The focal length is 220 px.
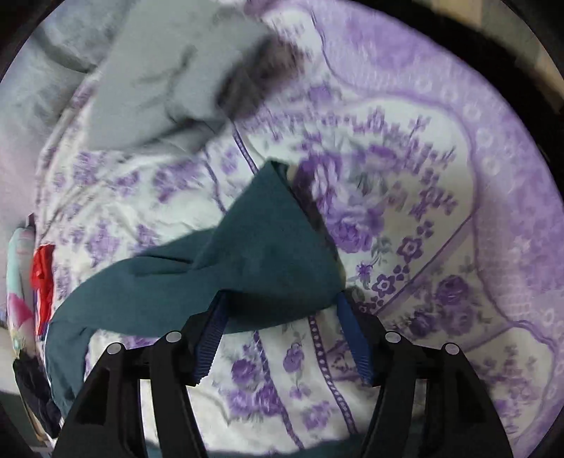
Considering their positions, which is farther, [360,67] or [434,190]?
[360,67]

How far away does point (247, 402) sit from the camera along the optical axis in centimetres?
11.2

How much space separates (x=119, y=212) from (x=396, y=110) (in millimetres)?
303

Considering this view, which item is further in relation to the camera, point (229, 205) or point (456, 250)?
point (229, 205)

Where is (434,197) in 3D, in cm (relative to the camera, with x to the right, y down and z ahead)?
(9.6, -2.6, 11.1)

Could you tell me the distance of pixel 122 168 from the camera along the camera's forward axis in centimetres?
21.9

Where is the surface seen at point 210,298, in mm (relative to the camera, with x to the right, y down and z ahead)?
(-47, 39, 131)

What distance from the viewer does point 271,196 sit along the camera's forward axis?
0.450ft

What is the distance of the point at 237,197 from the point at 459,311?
17.2cm

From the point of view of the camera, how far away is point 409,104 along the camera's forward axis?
0.390 feet

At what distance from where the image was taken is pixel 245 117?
0.579 ft

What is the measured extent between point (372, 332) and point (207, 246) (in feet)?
0.36

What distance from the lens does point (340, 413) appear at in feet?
0.31

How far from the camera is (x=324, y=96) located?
0.514 feet

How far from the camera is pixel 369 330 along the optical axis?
7.9cm

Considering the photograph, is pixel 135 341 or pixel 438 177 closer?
pixel 438 177

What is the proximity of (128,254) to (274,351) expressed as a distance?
177 mm

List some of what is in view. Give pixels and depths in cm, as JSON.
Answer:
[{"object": "sheet", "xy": [404, 211], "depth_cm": 11.7}]
